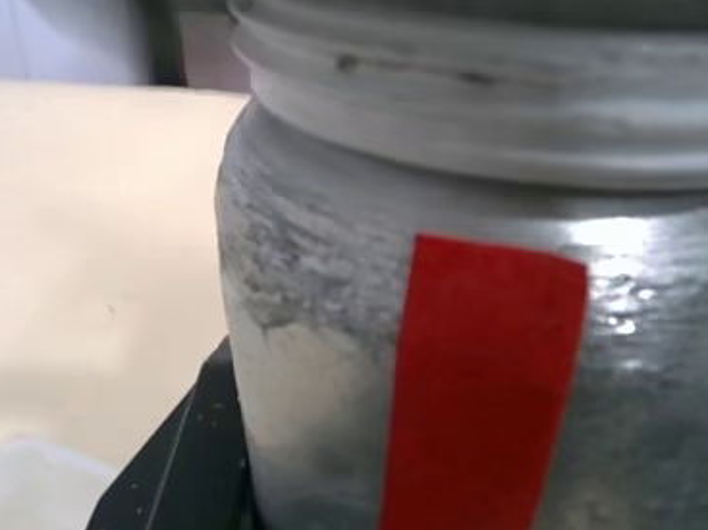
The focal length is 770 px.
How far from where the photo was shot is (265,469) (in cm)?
6.0

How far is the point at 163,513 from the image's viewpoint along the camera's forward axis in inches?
2.39

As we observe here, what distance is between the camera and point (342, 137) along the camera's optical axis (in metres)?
0.056

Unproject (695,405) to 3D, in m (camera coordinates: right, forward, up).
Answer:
(0.024, 0.053, -0.010)

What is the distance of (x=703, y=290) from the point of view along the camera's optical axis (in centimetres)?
5.3

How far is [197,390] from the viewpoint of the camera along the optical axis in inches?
2.83

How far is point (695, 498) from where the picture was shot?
5.4 centimetres

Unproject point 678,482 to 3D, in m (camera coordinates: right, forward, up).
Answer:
(0.023, 0.053, -0.016)

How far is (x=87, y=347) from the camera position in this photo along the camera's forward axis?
33.5 centimetres

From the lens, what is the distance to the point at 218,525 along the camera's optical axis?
59 millimetres

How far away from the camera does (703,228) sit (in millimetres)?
54
